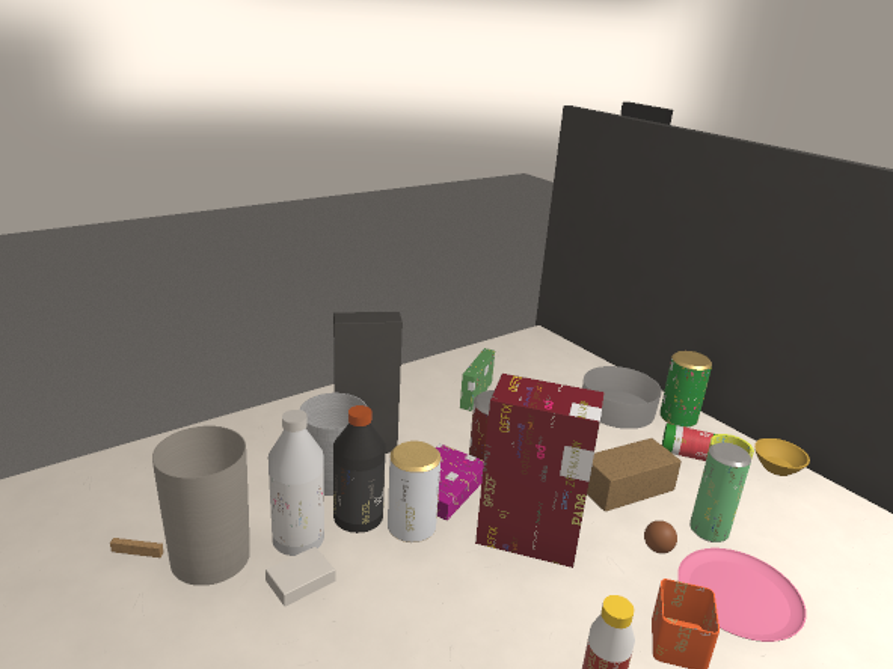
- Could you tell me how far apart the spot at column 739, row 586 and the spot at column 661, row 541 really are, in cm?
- Approximately 11 cm.
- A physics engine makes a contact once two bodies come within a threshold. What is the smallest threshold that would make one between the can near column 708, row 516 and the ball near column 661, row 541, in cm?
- Approximately 5 cm.
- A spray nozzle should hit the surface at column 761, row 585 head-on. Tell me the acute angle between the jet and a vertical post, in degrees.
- Approximately 0 degrees.
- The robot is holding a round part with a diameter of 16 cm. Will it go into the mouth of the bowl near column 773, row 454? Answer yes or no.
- No.
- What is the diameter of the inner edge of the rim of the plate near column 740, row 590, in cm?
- Approximately 15 cm.
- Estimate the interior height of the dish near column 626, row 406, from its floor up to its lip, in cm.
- Approximately 5 cm.
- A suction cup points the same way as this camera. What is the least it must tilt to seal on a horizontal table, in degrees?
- Approximately 64 degrees.
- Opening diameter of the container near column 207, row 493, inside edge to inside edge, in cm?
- Approximately 10 cm.
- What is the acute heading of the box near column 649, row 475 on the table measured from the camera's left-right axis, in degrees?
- Approximately 26 degrees.
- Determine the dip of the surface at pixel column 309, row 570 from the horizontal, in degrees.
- Approximately 1 degree.
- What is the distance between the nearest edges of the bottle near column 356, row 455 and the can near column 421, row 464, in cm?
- Approximately 1 cm.
